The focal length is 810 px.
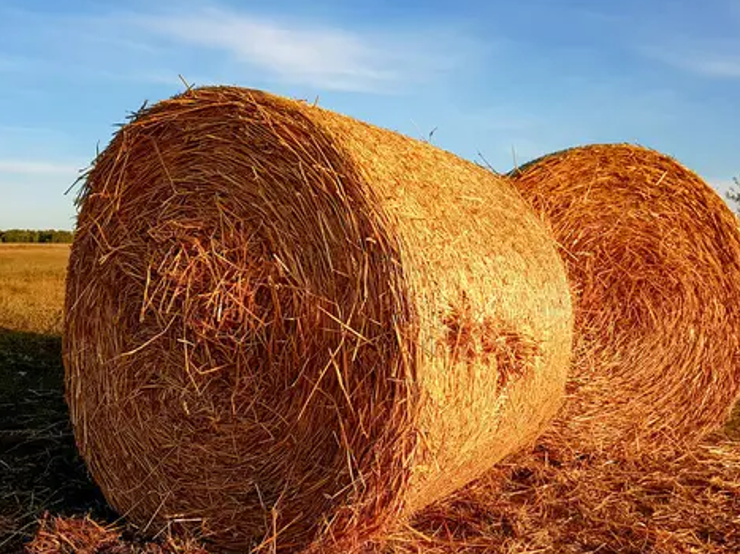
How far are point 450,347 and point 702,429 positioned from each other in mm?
3280

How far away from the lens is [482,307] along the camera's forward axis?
12.8 ft

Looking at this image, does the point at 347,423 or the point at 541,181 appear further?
the point at 541,181

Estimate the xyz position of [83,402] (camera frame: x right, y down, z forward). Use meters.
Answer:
(-1.66, 0.73, 4.71)

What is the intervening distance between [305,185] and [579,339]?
2.68 metres

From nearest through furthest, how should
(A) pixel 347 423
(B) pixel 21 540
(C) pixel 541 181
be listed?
(A) pixel 347 423
(B) pixel 21 540
(C) pixel 541 181

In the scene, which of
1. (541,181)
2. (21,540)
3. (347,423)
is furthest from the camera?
(541,181)

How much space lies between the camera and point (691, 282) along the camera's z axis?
583 centimetres

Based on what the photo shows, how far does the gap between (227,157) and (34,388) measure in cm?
453

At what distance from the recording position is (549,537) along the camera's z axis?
14.2 ft

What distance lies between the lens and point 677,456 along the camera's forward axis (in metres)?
5.79

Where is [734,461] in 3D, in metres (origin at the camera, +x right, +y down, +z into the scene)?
(2.61, 1.32, 5.75)

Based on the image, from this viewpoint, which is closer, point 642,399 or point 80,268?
point 80,268

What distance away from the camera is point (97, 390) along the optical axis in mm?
4594

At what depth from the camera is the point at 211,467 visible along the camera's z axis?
164 inches

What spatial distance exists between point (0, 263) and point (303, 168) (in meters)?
25.8

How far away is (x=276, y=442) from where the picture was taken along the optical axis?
3.92m

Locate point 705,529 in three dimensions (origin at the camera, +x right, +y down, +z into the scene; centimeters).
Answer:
(191, 144, 459)

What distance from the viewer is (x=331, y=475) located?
3.73 m

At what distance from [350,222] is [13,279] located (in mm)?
16364

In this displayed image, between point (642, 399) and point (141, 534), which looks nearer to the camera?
point (141, 534)

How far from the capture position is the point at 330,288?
3.64m

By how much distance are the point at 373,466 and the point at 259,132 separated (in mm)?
1658
